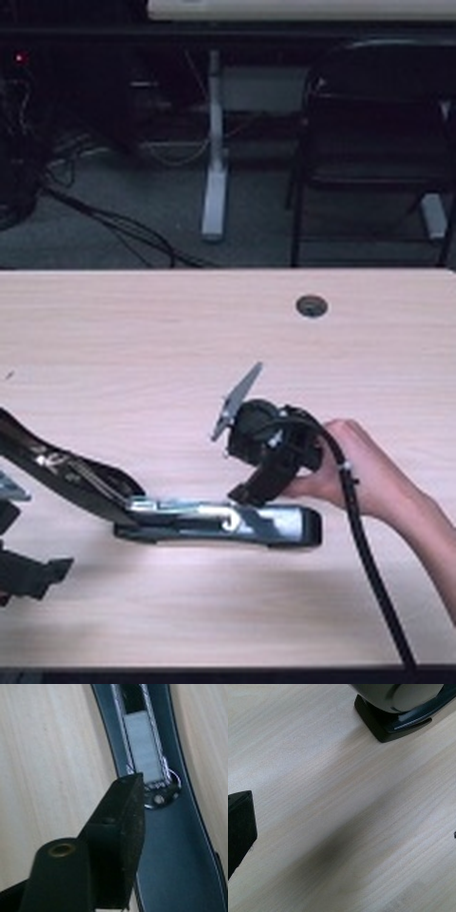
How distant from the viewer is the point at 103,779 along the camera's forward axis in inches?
7.41

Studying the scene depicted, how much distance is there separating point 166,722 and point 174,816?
53mm

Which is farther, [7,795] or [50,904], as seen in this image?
[7,795]

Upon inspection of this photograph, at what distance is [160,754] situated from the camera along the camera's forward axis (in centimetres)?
14.0

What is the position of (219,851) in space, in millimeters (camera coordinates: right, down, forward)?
(62, 32, 173)

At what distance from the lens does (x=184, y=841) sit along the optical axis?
0.533 ft

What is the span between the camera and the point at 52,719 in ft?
0.643

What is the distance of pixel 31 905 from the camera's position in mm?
60

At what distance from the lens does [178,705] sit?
0.181 meters

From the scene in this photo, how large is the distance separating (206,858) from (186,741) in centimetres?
7.0

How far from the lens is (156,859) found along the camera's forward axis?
16.6 cm

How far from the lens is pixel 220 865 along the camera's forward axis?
6.32 inches

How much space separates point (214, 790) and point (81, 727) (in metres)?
0.090

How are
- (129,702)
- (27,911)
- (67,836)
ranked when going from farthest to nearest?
(67,836), (129,702), (27,911)

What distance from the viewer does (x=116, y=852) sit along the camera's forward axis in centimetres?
7.6

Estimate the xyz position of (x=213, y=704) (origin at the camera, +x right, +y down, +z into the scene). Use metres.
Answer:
(0.061, -0.058, 0.176)

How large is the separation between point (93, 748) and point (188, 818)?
0.072 meters

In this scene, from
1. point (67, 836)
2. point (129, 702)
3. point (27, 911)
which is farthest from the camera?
point (67, 836)

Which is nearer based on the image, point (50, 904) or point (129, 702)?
point (50, 904)

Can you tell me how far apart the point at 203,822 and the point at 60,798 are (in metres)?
0.087

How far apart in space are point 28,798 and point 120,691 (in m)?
0.088

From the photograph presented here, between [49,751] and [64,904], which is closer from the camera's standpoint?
[64,904]

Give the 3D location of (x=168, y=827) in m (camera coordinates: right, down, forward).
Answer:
(0.030, 0.016, 0.164)
